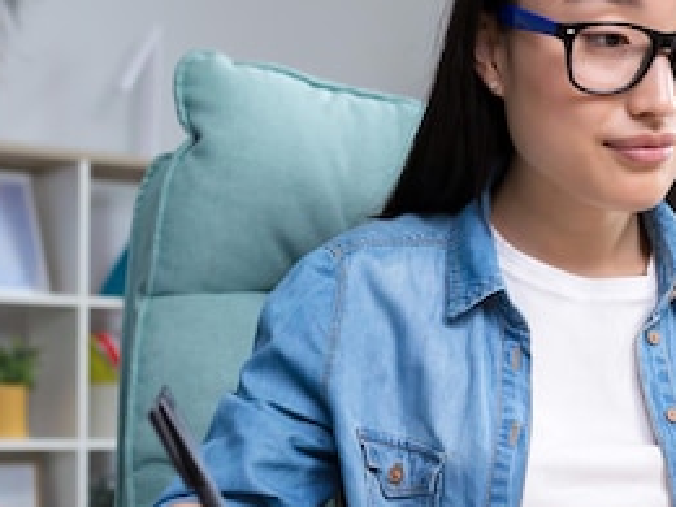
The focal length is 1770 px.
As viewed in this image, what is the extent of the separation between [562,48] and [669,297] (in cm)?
24

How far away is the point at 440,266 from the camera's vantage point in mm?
1456

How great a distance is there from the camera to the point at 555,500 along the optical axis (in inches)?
54.3

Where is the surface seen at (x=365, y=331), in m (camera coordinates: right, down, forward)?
(0.02, 0.06, 1.40)

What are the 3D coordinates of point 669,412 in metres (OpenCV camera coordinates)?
(0.27, 0.13, 1.42)

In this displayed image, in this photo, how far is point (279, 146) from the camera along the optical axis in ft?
5.33

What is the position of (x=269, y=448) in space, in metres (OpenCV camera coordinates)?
(-0.05, 0.14, 1.30)

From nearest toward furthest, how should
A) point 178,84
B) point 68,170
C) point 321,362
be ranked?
point 321,362 < point 178,84 < point 68,170

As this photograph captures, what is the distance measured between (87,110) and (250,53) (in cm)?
45

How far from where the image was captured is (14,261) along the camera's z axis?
4.09m

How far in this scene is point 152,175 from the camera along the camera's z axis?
1623 mm

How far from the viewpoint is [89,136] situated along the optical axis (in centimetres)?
434

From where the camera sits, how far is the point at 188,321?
63.3 inches

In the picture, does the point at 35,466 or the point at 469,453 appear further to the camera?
the point at 35,466

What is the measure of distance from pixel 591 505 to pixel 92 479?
2965mm

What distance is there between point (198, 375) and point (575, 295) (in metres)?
0.35

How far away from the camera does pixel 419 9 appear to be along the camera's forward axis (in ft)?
15.7

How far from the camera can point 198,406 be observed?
1593 millimetres

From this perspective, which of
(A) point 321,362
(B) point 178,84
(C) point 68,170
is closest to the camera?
(A) point 321,362

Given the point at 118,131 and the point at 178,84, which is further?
the point at 118,131

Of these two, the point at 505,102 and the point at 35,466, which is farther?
the point at 35,466

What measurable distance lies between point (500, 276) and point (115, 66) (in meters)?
3.04

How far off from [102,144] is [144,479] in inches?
111
